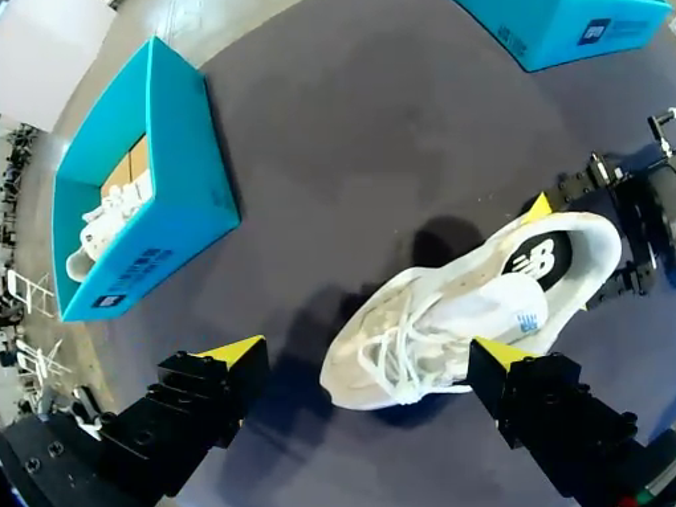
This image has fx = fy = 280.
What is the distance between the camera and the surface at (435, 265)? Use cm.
26.8 cm

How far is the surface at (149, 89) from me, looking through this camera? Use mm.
219 mm

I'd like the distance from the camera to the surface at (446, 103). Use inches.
10.5 in

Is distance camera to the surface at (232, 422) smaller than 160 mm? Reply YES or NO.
YES

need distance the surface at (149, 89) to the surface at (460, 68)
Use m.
0.369 m

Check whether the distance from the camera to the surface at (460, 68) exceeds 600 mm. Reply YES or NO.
NO

